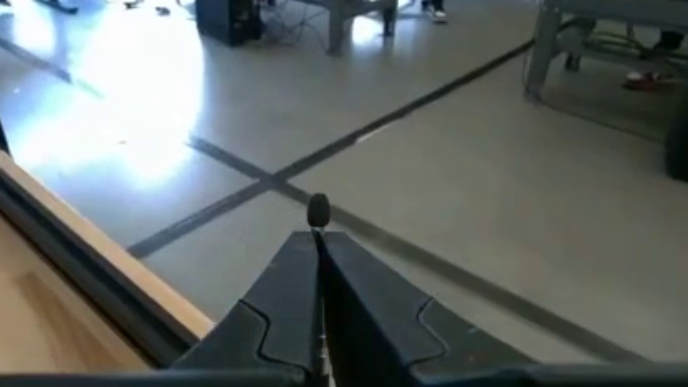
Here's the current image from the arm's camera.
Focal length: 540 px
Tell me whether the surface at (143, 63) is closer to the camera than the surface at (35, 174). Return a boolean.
False
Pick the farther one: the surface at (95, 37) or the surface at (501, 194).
surface at (95, 37)
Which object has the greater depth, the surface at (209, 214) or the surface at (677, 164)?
surface at (677, 164)
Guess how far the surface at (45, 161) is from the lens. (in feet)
6.6
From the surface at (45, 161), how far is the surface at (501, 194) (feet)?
5.8
